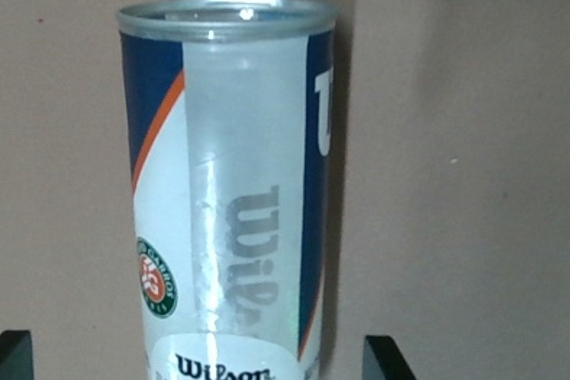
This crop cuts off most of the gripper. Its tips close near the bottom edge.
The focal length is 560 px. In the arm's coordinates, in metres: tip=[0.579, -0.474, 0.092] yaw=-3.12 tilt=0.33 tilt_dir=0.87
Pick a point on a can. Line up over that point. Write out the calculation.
Can: pixel (226, 76)
Where the gripper would land: (223, 308)
Gap right in the picture ≈ 0.004 m
Gap up in the picture ≈ 0.081 m
Picture right, in the arm's axes = (cos(yaw), sin(yaw)) = (cos(-3.12), sin(-3.12)) = (-1.000, -0.022)
Picture up, in the arm's axes = (-sin(yaw), cos(yaw)) = (0.022, -1.000)
Move = gap right · picture right + gap up · picture up = 0.004 · (-1.000, -0.022) + 0.081 · (0.022, -1.000) = (-0.002, -0.081) m
Goal = tip + move = (0.579, -0.474) + (-0.002, -0.081) = (0.577, -0.555) m
Length of the move = √((-0.002)² + (-0.081)²) = 0.081 m
Lined up already (within 0.02 m)? 0.081 ≥ 0.02, so no
